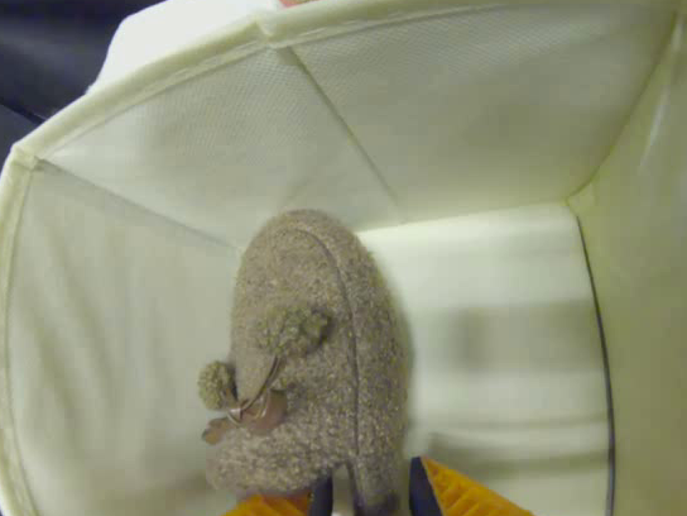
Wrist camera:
[request] Distance of the point at (121,228) relative to the point at (48,238)?
1) 3.5 cm 2) 7.6 cm
[reply] 1) 3.5 cm
[request] I need to know: is the point at (121,228) over 6 cm from the camera?
1) No 2) Yes
[reply] 2) Yes
[request] What's the camera's distance to the point at (417,409)?
1) 17.5 cm 2) 29.9 cm 3) 10.2 cm 4) 51.1 cm
[reply] 1) 17.5 cm
[request] How far is the point at (48,238) from me, looking through this camera?
1) 10.3 cm 2) 17.3 cm 3) 6.2 cm
[reply] 1) 10.3 cm
[request] Quick one: the point at (341,166) nearer the lens than the point at (85,123)?
1) No 2) Yes
[reply] 1) No
